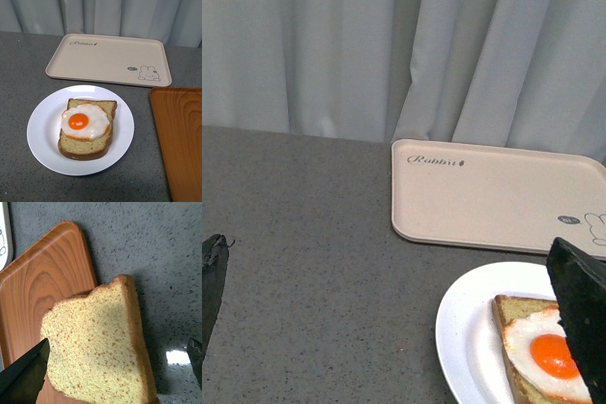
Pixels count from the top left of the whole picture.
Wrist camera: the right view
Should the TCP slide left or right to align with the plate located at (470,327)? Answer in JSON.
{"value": "right"}

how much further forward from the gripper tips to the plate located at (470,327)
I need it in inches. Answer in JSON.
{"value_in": 7.0}

